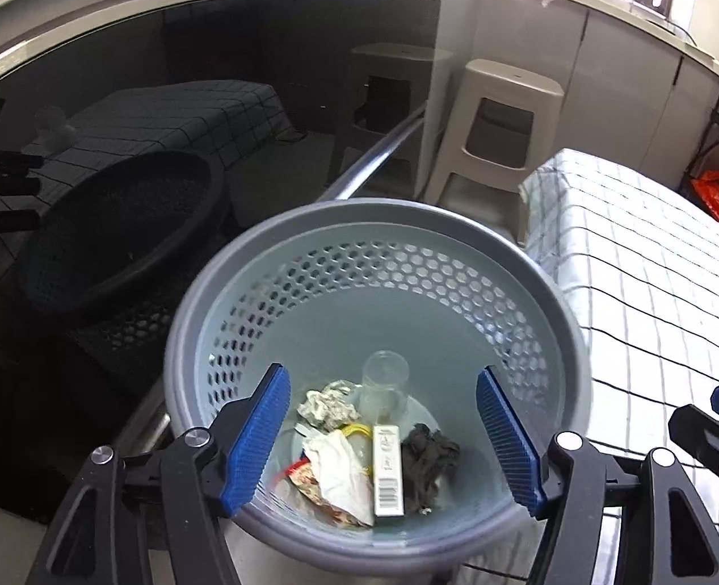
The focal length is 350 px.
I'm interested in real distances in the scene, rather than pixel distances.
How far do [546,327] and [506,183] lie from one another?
0.768 meters

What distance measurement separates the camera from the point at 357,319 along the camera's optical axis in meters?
0.355

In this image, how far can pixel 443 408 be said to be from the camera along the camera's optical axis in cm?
39.5

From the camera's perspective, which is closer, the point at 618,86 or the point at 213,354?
the point at 213,354

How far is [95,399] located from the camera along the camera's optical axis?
194mm

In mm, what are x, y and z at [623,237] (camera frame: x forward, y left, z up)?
(308, -298, 60)

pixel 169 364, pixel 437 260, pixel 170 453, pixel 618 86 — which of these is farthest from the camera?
pixel 618 86

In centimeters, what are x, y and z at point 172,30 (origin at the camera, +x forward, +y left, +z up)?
(95.3, 78.6, 103.7)

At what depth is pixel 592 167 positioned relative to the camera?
1.372 ft

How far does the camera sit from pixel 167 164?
35.8cm

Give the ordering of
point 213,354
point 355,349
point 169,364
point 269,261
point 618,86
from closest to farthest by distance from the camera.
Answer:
1. point 169,364
2. point 213,354
3. point 269,261
4. point 355,349
5. point 618,86

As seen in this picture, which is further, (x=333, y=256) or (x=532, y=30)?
(x=532, y=30)

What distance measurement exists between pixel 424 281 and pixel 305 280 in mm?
109

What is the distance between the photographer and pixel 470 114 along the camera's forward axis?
794 mm

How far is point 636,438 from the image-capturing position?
16.5 centimetres

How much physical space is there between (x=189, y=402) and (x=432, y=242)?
0.224 m

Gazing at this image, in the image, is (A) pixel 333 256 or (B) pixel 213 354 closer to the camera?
(B) pixel 213 354

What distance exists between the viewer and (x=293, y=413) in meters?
0.400

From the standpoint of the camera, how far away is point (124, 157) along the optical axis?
41.3 cm

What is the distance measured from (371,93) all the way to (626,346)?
0.952 meters

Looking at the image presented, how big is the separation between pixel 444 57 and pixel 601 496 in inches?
33.80

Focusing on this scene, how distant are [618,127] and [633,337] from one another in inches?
41.95

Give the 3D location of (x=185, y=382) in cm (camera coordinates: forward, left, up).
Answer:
(17.0, 9.6, -5.0)
